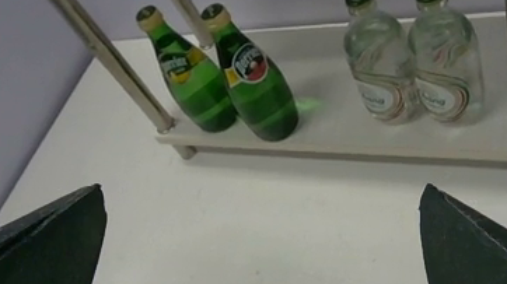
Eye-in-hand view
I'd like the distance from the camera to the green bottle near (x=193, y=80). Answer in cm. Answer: The camera is 64.6cm from the green bottle near (x=193, y=80).
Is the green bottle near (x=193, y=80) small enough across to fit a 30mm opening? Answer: no
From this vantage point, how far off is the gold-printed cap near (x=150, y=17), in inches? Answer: That's 23.4in.
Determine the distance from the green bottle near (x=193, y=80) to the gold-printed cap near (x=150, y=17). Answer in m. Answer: Close to 0.091m.
